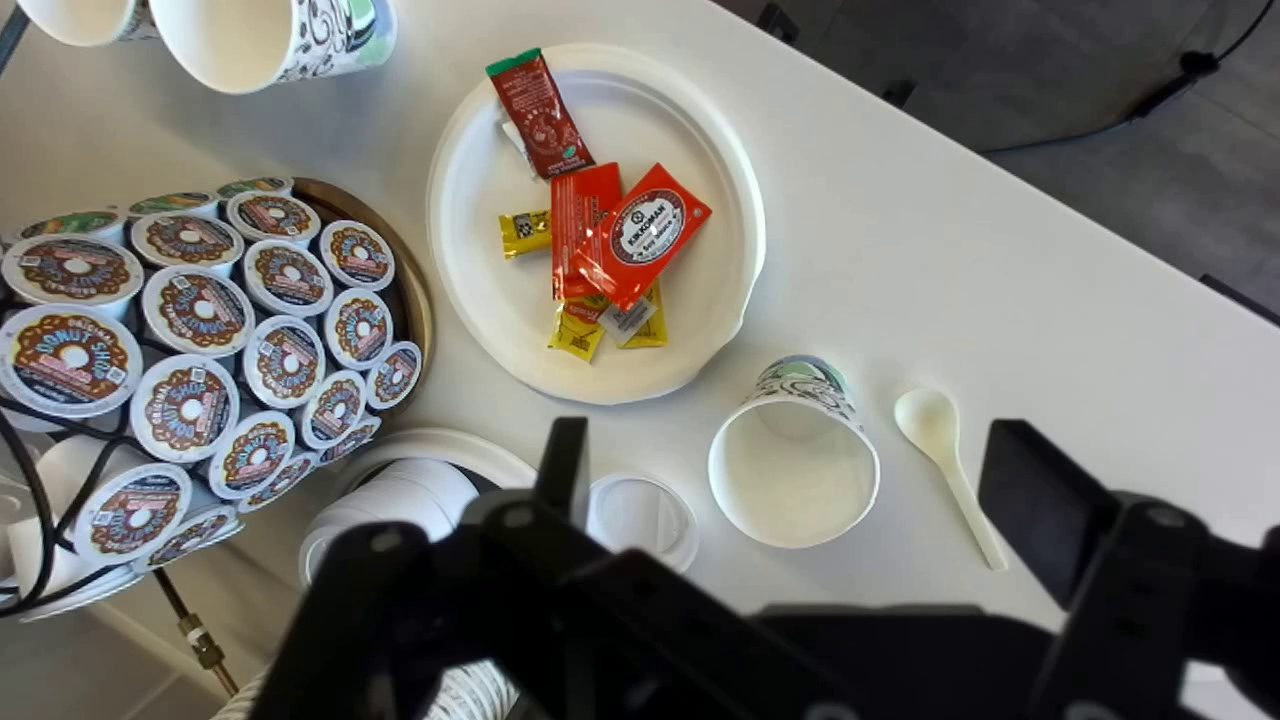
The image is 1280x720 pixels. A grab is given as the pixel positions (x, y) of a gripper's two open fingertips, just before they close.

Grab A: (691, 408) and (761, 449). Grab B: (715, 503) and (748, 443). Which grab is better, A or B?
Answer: A

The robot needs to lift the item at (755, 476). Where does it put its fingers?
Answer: [[811, 464], [909, 491]]

